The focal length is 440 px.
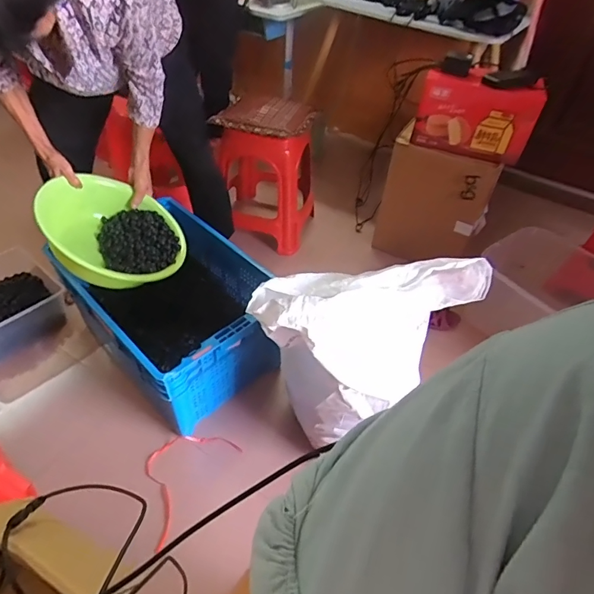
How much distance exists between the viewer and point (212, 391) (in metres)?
1.113

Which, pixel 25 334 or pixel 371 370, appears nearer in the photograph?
pixel 371 370

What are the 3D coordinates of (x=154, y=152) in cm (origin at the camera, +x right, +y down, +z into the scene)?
(-56.9, -57.6, 175.5)

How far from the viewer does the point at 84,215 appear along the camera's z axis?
1.114 metres

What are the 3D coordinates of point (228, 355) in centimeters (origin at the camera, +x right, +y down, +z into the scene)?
(-16.5, 14.2, 106.5)

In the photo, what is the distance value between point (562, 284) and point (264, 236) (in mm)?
1076

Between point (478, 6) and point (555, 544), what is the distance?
1.920 metres

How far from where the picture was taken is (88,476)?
3.321 ft

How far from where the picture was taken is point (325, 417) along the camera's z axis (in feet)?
3.134

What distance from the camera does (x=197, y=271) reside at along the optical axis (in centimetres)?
118.4

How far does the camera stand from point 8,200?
1.719m

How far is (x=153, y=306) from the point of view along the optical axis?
117.1 centimetres

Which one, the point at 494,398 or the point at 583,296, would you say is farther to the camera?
the point at 583,296

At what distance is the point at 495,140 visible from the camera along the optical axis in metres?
1.331

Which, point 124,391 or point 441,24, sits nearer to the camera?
point 124,391

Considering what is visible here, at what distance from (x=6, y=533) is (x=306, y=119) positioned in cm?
141.8

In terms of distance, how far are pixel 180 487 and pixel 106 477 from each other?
169 mm

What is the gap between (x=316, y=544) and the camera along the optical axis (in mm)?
203

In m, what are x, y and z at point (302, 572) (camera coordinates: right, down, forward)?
(0.003, 0.130, 0.207)

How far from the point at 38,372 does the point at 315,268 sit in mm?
1039

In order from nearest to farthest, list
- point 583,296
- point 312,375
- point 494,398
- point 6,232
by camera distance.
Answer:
point 494,398 < point 312,375 < point 583,296 < point 6,232

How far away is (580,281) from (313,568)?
5.407 feet

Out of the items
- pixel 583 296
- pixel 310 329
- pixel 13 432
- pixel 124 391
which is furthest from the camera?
pixel 583 296
